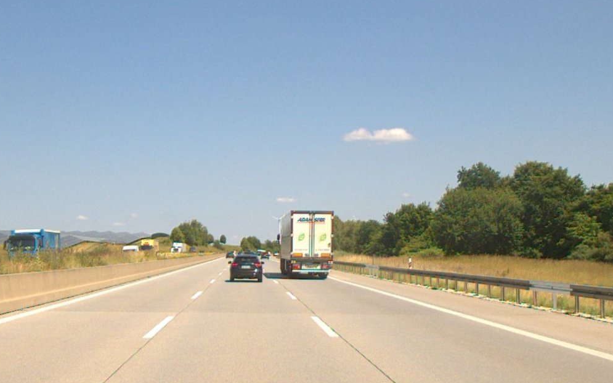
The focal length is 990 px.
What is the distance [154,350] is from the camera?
15.7m

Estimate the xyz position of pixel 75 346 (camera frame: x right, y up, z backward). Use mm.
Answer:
(-3829, -2456, -16254)

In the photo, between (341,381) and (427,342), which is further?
(427,342)

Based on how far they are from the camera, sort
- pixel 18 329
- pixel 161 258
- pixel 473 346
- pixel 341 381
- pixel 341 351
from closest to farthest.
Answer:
pixel 341 381 → pixel 341 351 → pixel 473 346 → pixel 18 329 → pixel 161 258

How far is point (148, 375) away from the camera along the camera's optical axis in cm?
1255

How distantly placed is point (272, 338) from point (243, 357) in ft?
11.7

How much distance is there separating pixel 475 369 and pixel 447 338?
16.9 ft

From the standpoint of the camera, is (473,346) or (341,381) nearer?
(341,381)

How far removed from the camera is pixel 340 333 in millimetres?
19250

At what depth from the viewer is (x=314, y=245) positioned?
59715 millimetres

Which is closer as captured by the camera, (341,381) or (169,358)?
(341,381)

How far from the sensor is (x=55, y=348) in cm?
1593

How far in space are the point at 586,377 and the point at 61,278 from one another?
75.0ft

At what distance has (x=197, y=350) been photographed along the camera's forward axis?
52.2 feet

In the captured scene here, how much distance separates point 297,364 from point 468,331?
739cm

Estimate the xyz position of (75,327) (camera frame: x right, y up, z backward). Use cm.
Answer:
(-480, -270, -2036)

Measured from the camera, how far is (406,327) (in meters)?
21.4

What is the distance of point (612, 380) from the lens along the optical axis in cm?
1255

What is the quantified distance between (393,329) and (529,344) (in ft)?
11.8

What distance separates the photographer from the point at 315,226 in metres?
59.8

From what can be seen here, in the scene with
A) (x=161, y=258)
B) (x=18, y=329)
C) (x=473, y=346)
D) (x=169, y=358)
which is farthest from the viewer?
(x=161, y=258)

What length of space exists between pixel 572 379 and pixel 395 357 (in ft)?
10.5

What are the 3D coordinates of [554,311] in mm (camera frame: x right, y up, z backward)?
(6830, -3181, -27600)
